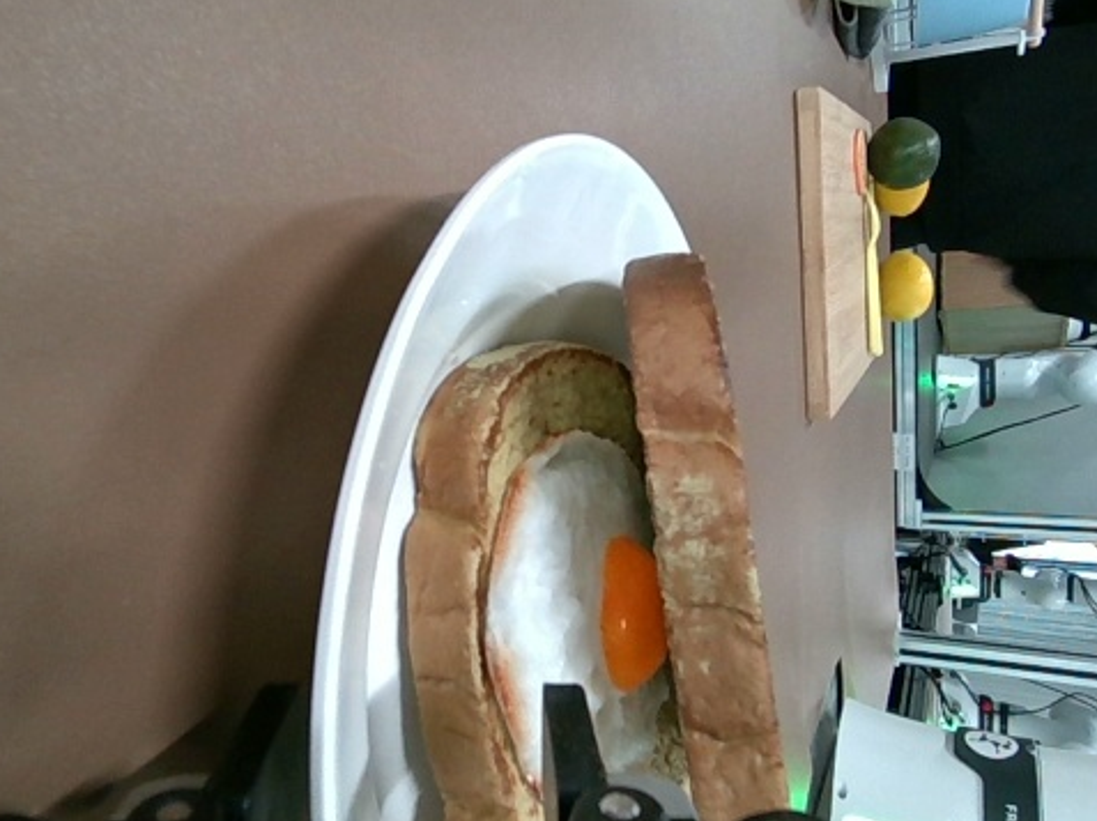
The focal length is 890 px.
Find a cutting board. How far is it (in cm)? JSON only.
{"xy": [831, 203], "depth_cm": 66.0}
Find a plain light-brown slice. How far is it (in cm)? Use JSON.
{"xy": [684, 392], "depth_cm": 17.5}
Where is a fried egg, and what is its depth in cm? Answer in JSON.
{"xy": [571, 582], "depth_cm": 19.1}
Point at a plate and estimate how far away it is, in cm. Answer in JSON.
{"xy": [530, 254], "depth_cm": 20.0}
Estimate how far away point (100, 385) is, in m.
0.128
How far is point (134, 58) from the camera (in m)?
0.134
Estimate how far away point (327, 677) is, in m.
0.125
